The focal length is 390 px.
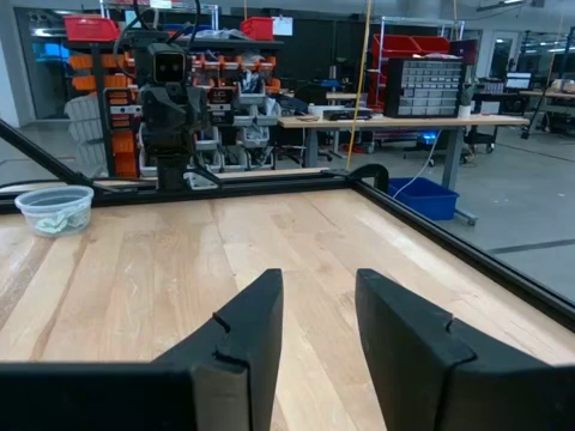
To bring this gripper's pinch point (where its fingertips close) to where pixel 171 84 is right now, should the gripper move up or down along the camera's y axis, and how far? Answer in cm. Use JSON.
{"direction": "up", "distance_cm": 20.8}

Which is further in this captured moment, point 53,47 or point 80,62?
point 53,47

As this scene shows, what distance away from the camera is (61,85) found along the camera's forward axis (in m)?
4.971

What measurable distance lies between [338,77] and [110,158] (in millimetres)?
2711

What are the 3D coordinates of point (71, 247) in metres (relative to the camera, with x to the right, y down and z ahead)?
(-0.303, 0.045, 0.534)

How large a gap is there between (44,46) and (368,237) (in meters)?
5.669

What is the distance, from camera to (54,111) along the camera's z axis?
4980mm

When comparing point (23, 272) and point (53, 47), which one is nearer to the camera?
point (23, 272)

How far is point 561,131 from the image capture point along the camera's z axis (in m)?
5.755

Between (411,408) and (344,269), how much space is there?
1.397ft

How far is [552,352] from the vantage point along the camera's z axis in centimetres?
35.5

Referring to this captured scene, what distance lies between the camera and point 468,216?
282.8cm

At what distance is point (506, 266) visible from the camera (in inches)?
18.65

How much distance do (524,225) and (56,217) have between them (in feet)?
9.928

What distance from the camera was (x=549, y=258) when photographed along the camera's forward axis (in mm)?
2322

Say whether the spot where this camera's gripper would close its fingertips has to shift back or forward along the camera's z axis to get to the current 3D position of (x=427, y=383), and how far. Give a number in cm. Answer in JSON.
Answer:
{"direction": "back", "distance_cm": 4.4}

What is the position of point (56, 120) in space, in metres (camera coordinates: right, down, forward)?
(-3.046, -1.256, 5.037)

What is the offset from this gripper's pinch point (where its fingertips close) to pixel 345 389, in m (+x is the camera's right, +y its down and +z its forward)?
(0.038, 0.120, 0.201)

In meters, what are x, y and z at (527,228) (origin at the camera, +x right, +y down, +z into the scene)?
(1.691, 0.090, 2.753)

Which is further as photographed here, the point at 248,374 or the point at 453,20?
the point at 453,20

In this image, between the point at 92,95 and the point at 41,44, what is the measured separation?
3.248m

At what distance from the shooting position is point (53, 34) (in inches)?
187.50

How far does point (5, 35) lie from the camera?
4.469 metres

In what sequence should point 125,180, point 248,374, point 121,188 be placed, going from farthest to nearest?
point 125,180, point 121,188, point 248,374

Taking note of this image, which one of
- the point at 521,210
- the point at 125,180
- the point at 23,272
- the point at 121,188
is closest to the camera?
the point at 23,272

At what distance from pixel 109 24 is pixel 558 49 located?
5.673 meters

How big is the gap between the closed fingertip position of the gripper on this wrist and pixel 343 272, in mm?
386
